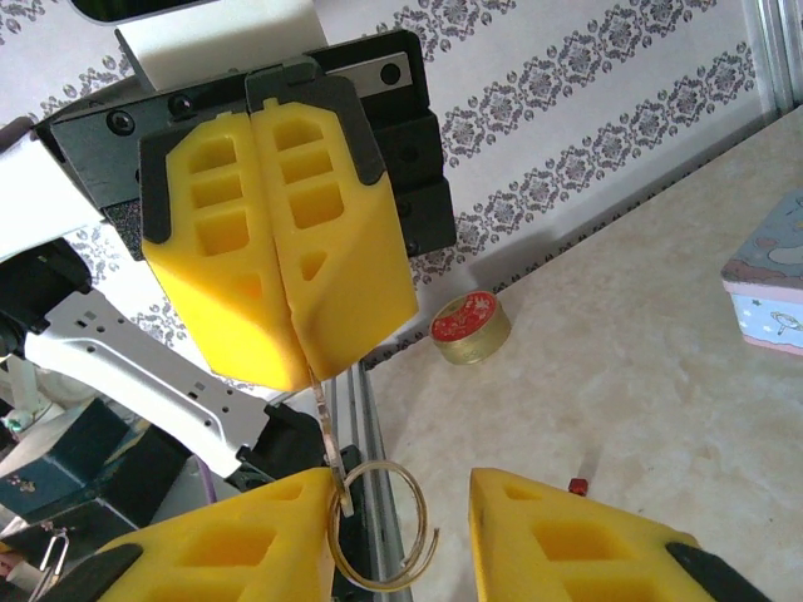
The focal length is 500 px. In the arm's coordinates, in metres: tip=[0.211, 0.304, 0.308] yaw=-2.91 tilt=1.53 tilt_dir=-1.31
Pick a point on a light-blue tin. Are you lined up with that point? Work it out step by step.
Light-blue tin: pixel (768, 289)
Where the gripper would land if lowered vertically: below the image
Error right in the image ≈ 0.196 m
Error up in the image ≈ 0.265 m
Image right, in the arm's axes = (cos(yaw), sin(yaw)) = (cos(-2.91), sin(-2.91)) = (-0.973, -0.230)
Image up, in the arm's axes = (-sin(yaw), cos(yaw)) = (0.230, -0.973)
Move = error right × image right + error up × image up = 0.196 × (-0.973, -0.230) + 0.265 × (0.230, -0.973) = (-0.130, -0.303) m
Target = tip + move = (0.211, 0.304) + (-0.130, -0.303) = (0.081, 0.001) m
Length of the move = √((-0.130)² + (-0.303)²) = 0.330 m
Lined up (within 0.02 m)? 0.330 ≥ 0.02, so no
